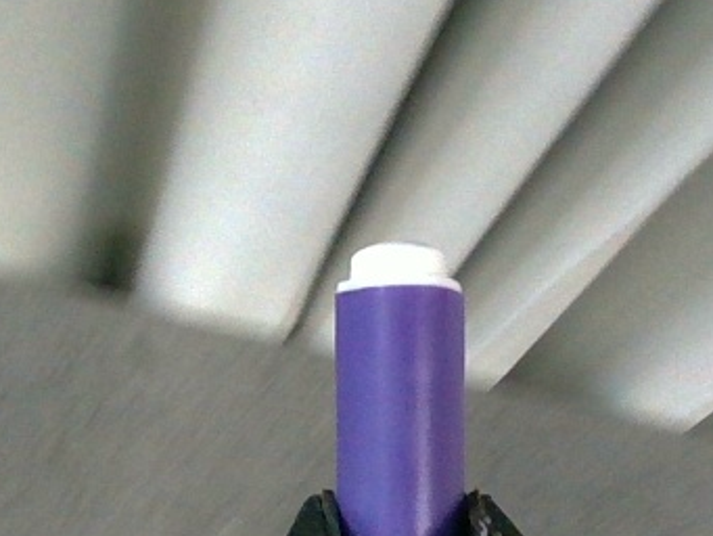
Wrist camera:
nearer the camera, the purple pen at pixel [400, 428] or the curtains at pixel [277, 28]:
The purple pen.
nearer the camera, pixel [412, 503] or pixel [425, 38]:
Pixel [412, 503].
nearer the camera, pixel [450, 329] or pixel [542, 74]:
Pixel [450, 329].
sensor-to-pixel [254, 218] distance:
33.8 centimeters.
depth of pixel [15, 426]:
30.5 centimeters.
